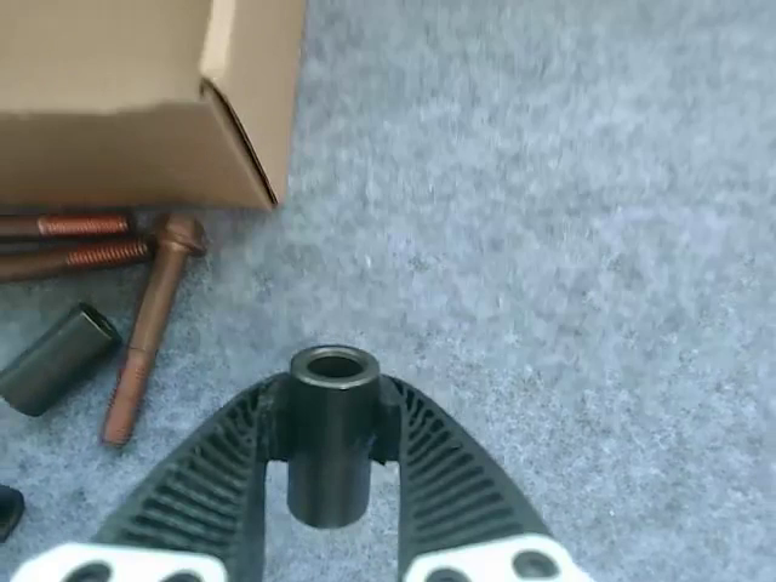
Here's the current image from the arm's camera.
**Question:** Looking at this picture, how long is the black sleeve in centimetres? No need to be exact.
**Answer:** 4

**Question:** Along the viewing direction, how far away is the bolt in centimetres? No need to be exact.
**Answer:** 17

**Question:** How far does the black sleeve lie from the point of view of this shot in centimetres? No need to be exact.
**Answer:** 11

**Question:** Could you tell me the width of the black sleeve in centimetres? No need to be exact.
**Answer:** 2

